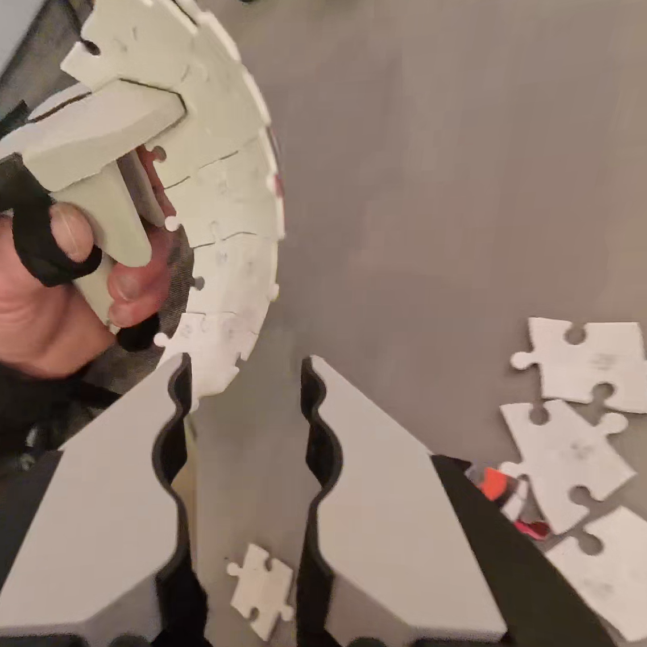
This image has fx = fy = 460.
**Question:** What's the distance from my viewpoint to point (178, 161) (mm)? Leave out the unit.
**Answer:** 168

**Question:** Depth-wise, point (613, 388) or point (248, 494): which comes first?
**Answer:** point (613, 388)

**Question:** Is point (598, 299) out past 300 mm from the camera? Answer yes or no.
**Answer:** no

**Question:** What depth does the camera see point (604, 359) at (mm)? Leave out the unit.
**Answer:** 151

**Question:** What's the distance to point (41, 20) from the camera position (mm)? Leave out the unit.
**Answer:** 4077

**Question:** Check whether the distance from the camera to point (239, 277) is below 300 mm. Answer yes or no.
**Answer:** yes

**Question:** How far is point (604, 359) located from point (248, 494) (mm)? Leave out the unit.
**Answer:** 143

